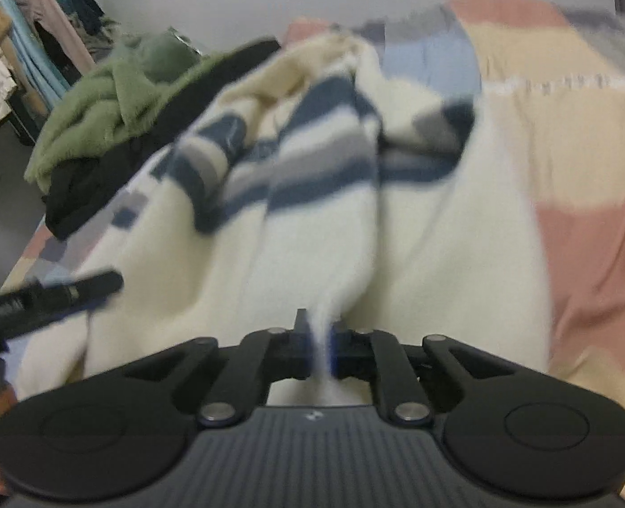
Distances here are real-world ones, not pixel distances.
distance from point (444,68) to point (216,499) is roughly 52.6 centimetres
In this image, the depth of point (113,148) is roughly 56.3 centimetres.
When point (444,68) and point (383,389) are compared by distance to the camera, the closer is point (383,389).
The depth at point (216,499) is 3.6 centimetres.
